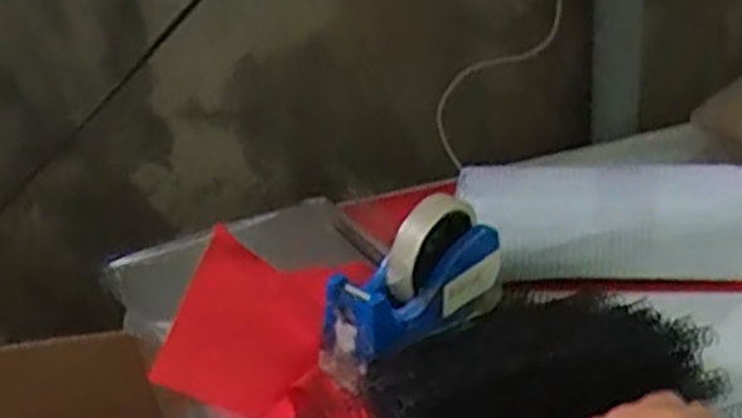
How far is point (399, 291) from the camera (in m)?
0.589
